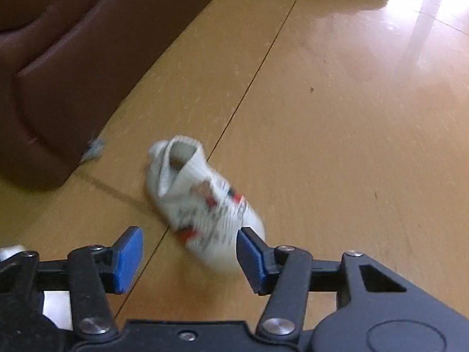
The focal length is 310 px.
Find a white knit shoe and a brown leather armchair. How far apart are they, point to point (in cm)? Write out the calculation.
White knit shoe: at (198, 203), depth ≈ 25.3 cm
Brown leather armchair: at (36, 5), depth ≈ 21.8 cm
Offset in the image plane ≈ 22.0 cm
Depth offset = 25.3 - 21.8 = 3.5 cm
Distance = sqrt(offset in the image plane^2 + depth offset^2) = sqrt(22.0^2 + 3.5^2) = 22.3 cm
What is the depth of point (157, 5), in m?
0.359
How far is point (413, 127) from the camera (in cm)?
29.2
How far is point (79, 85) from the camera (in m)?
0.301
